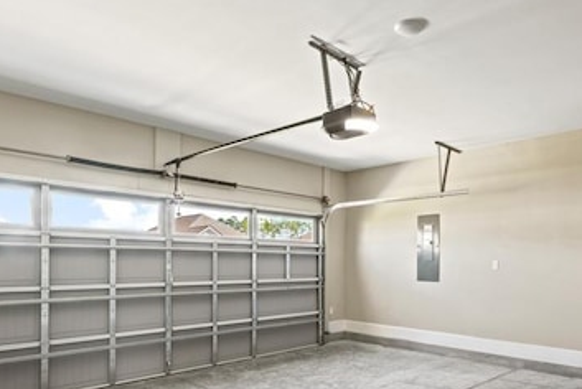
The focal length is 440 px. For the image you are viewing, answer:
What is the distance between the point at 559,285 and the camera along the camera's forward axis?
196 inches

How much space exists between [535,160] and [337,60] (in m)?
3.38

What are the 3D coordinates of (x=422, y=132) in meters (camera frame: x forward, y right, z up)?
(5.63, 1.72, 0.78)

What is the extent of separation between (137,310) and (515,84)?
16.1 ft

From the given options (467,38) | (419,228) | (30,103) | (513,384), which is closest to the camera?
(467,38)

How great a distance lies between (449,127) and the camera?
17.6 ft

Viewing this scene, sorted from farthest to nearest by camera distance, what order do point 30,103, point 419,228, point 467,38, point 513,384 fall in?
1. point 419,228
2. point 30,103
3. point 513,384
4. point 467,38

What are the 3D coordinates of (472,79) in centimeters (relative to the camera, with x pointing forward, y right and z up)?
(398, 167, 104)

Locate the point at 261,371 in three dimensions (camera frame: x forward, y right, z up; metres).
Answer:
(5.65, -0.37, -2.31)

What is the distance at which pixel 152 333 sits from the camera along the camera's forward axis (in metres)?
5.71

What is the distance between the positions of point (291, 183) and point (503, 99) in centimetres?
377

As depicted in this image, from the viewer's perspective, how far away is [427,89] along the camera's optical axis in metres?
4.27

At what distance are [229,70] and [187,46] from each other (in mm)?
450

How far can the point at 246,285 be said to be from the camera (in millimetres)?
6608

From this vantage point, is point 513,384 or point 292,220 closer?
point 513,384

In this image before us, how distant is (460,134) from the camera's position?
5.59m

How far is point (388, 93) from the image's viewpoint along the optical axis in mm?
4431

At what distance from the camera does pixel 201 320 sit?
617cm

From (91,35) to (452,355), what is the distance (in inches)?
221

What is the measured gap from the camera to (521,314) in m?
5.31

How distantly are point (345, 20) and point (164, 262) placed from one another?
3.96 meters

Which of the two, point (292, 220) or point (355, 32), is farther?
point (292, 220)

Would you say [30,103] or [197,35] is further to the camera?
[30,103]
